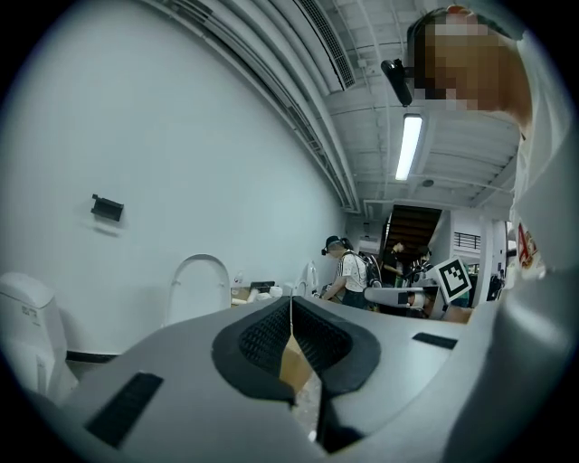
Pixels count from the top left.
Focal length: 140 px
How far is pixel (370, 290) from me, looking through this camera? (in feet) Format: JSON
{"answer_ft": 0.7}
What depth would a depth sensor at the camera report for pixel (239, 290)? (in feet) Format: JSON
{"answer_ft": 3.6}
So how far away from us is pixel (276, 248) in this picture? (in feet) Format: JSON
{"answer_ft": 5.0}
